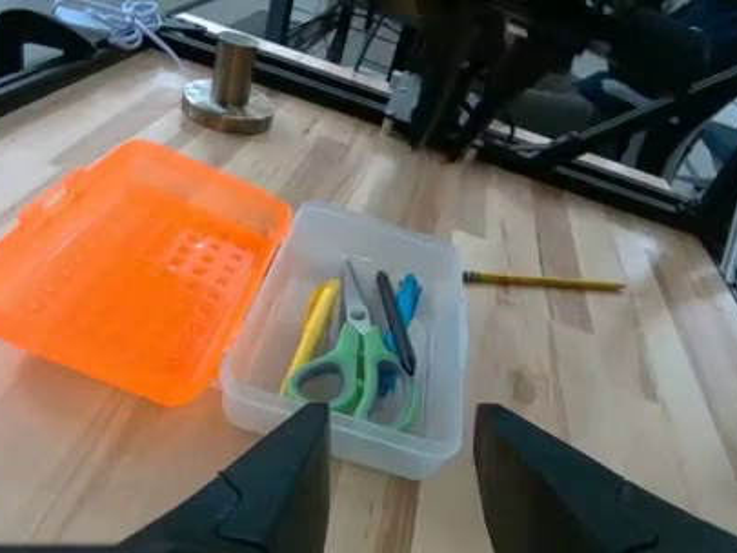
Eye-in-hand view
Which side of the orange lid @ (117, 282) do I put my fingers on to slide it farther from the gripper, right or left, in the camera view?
right
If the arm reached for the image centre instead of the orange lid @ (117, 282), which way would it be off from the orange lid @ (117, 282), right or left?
right
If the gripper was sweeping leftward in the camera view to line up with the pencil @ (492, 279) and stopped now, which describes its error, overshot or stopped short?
overshot
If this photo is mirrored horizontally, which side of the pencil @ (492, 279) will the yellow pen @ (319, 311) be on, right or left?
right
